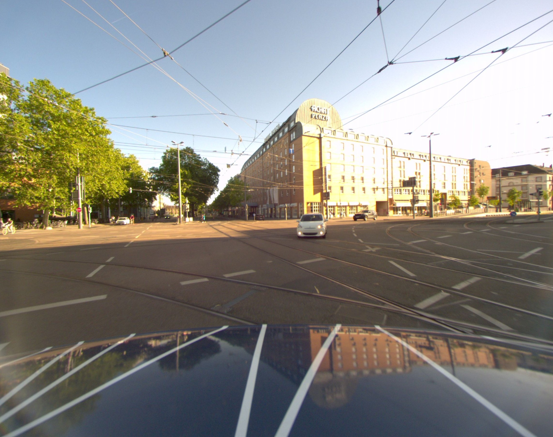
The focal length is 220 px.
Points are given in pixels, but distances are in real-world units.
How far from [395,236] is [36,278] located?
17013mm

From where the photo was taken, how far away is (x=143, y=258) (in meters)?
8.55

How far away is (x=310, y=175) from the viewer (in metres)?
51.8

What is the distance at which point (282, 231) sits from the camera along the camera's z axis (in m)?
19.7

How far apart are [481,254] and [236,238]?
11946mm

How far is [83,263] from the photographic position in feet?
25.5

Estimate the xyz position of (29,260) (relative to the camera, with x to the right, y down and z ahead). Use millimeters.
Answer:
(-9941, 1701, 8290)

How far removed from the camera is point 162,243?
1264cm

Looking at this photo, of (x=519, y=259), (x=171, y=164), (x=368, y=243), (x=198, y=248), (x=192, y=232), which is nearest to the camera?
(x=519, y=259)

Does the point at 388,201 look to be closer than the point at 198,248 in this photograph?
No

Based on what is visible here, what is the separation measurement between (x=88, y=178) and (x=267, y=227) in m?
30.3

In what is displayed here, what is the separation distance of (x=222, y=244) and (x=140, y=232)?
493 inches

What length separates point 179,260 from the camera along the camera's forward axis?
797cm

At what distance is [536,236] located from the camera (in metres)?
13.8

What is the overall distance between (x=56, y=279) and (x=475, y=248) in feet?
48.2

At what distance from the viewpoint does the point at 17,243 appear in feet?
44.3

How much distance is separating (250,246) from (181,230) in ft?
45.0

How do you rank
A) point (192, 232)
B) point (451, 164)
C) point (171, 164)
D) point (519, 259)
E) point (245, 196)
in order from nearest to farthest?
point (519, 259)
point (192, 232)
point (245, 196)
point (171, 164)
point (451, 164)

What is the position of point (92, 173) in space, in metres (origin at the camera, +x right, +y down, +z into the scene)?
(-27.48, -6.61, 31.04)

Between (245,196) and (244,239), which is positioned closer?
(244,239)

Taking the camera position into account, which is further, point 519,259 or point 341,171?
point 341,171

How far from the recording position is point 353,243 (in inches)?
452

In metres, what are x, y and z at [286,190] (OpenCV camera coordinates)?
(2.58, -7.67, 59.24)
